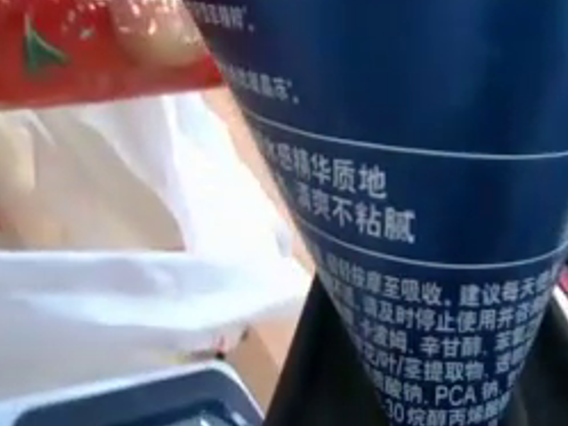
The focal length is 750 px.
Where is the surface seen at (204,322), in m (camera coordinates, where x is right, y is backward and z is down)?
(-0.021, -0.198, 0.029)

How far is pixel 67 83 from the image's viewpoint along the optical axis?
222 mm

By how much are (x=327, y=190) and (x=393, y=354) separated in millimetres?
19

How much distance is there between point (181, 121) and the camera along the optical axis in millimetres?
261

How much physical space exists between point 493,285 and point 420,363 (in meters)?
0.012

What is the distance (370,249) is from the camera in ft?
0.222

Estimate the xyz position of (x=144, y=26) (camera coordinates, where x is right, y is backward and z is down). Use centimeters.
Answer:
(-3.9, -22.1, -5.2)

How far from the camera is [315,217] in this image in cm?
7.0

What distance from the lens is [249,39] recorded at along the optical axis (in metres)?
0.063

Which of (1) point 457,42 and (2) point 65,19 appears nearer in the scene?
(1) point 457,42

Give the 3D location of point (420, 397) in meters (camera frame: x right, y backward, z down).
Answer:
(0.014, -0.076, 0.019)

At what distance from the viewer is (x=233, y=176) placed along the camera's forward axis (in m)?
0.272

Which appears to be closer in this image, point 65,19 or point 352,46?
point 352,46

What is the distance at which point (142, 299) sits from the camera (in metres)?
0.177

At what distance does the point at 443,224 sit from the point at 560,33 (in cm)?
1.8

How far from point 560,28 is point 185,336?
0.152 meters

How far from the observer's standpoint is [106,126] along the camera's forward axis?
0.244m

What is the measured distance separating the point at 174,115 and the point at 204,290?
82 millimetres

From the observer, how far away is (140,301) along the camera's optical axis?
0.579ft
